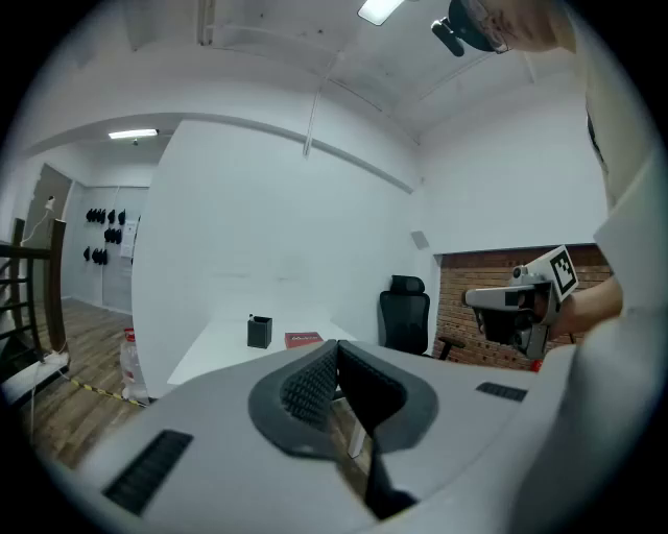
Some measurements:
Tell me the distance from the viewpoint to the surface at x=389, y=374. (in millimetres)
67 mm
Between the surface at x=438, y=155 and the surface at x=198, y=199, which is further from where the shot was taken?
The surface at x=438, y=155
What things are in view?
table, black pen holder, red box, office chair, water bottle, wooden railing, person with a handheld device
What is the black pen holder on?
the white table
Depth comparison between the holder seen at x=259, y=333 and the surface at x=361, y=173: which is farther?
The surface at x=361, y=173
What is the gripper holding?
nothing
